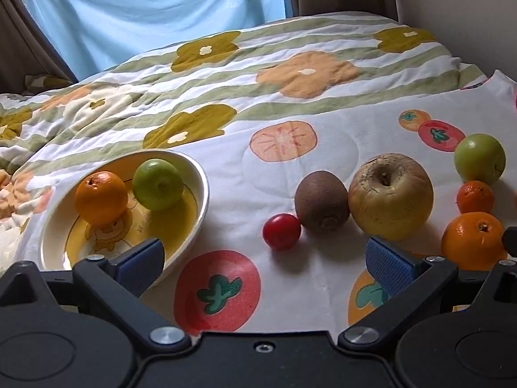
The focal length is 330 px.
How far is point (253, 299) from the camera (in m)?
0.250
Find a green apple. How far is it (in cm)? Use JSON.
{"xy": [480, 157], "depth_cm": 26.4}
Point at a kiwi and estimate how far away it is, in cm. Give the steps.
Position in the image: (320, 195)
Endpoints: (317, 170), (324, 232)
Size in pixels = √((324 − 317)² + (232 − 170)²) = 62 px
Real size ≈ 5.7 cm
Distance = focal length × real size ÷ size in pixels = 330 × 5.7 ÷ 62 = 30.3 cm
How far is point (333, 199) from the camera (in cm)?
27.3
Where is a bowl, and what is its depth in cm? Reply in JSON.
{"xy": [70, 237], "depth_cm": 32.3}
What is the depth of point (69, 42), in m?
1.416
